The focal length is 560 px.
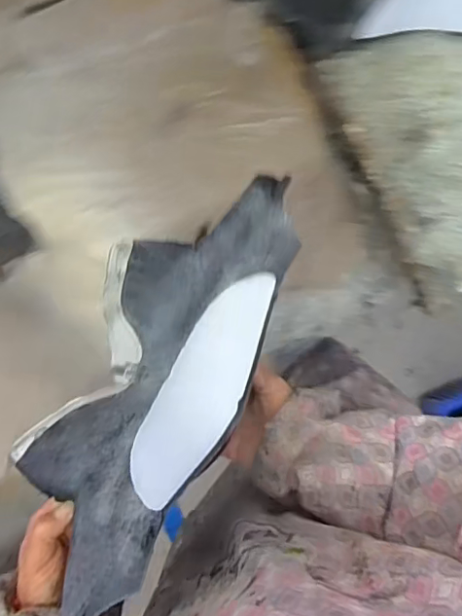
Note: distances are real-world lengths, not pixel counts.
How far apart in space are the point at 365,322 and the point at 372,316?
2.0 centimetres

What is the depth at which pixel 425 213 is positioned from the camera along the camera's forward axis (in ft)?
2.011

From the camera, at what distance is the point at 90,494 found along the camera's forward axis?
416 millimetres

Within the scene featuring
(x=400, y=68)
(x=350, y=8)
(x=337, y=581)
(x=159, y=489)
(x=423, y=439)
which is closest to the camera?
(x=337, y=581)

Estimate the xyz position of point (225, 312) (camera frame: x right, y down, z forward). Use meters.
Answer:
(-0.005, 0.004, 0.452)

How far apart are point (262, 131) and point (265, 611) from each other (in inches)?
21.20

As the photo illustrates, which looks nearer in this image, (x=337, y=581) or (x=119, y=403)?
(x=337, y=581)

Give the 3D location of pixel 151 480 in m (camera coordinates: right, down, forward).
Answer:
(-0.057, 0.122, 0.398)

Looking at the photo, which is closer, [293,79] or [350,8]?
[350,8]

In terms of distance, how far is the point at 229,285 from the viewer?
18.06 inches

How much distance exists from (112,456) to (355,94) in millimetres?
460

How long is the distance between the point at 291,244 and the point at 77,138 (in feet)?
1.229

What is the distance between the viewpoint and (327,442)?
45.0 cm

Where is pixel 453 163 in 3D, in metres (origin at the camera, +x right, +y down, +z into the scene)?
(0.241, -0.156, 0.613)

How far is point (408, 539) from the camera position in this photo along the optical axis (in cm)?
40.9

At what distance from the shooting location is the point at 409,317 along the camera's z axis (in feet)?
4.108

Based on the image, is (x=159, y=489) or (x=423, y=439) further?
(x=423, y=439)

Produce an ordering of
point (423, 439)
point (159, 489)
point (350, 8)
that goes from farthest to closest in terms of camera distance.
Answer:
point (350, 8)
point (423, 439)
point (159, 489)

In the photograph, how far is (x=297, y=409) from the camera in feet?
1.508

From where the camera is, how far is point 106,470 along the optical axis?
0.417 metres

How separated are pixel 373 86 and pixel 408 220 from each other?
153mm

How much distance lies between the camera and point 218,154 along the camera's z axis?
27.45 inches

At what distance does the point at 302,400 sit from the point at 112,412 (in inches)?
6.21
